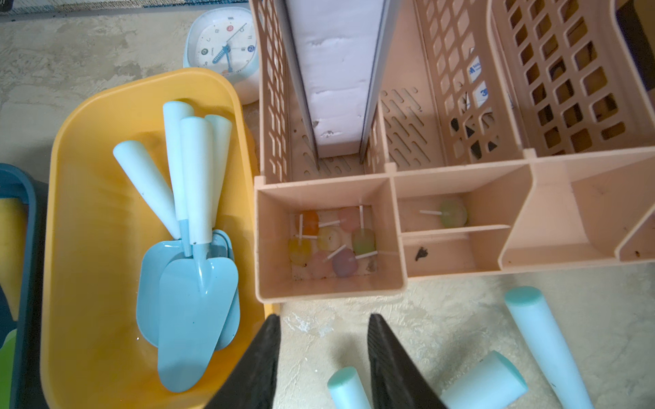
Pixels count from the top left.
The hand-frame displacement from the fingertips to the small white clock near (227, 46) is 4 inches to the left, 5 inches up and 9 inches forward.
